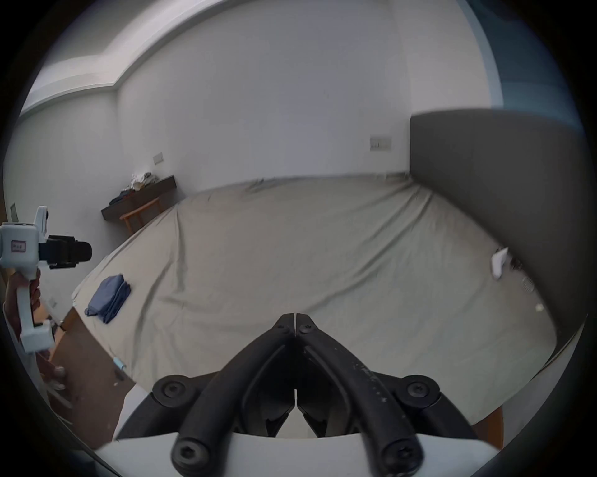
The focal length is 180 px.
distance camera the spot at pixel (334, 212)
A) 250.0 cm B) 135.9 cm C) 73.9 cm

C

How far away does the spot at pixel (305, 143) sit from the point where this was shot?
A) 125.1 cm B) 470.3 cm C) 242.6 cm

A

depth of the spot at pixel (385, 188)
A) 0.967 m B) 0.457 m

A

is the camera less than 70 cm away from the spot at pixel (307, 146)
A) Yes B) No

B

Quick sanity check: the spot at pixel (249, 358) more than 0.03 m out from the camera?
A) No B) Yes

B

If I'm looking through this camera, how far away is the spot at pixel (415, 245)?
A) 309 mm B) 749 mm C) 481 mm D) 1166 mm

C

